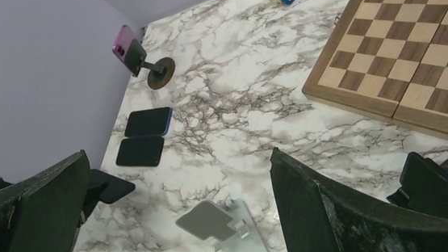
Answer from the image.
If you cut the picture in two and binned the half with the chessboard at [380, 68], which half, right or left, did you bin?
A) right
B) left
A
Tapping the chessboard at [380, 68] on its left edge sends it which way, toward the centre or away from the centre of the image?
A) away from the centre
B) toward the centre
A
